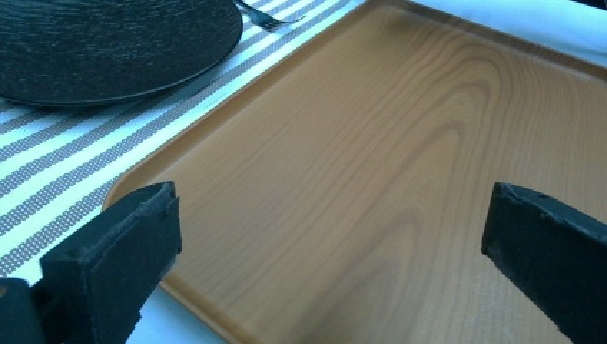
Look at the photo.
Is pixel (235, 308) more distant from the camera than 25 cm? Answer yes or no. No
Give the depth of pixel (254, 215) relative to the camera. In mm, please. ~174 mm
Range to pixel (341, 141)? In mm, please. ~217 mm
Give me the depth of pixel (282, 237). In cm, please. ~17 cm
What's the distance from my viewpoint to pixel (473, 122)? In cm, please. ~24 cm
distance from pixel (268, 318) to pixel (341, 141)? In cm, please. ~12 cm
